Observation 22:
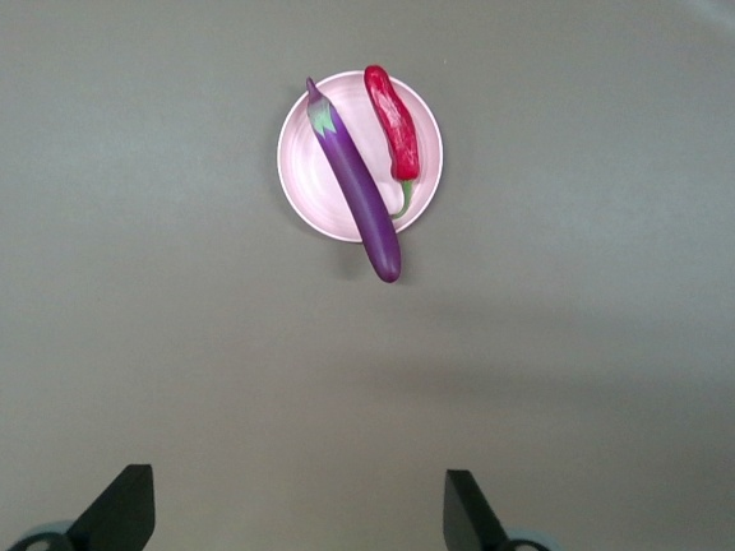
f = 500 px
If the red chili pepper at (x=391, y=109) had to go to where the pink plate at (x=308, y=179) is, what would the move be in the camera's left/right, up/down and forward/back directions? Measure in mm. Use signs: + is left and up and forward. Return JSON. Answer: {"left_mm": 96, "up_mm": -65, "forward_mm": 55}
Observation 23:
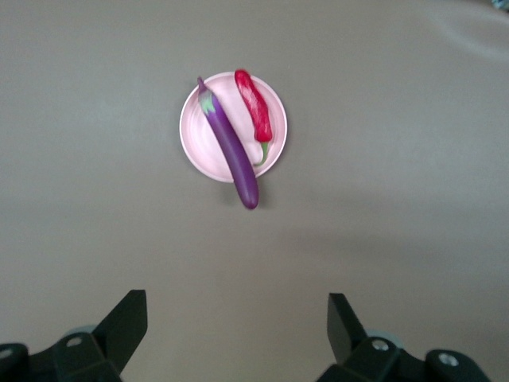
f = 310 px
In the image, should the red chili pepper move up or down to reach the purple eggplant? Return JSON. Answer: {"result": "down"}
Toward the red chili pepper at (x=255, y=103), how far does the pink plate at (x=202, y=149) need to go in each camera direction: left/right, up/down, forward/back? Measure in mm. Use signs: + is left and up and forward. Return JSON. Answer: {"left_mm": -102, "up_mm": 73, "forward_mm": -51}
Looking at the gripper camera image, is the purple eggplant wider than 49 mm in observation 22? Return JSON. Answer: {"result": false}
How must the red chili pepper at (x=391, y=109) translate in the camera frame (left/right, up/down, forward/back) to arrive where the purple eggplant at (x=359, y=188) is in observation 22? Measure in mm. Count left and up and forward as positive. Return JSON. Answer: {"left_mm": 35, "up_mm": -87, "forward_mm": 13}
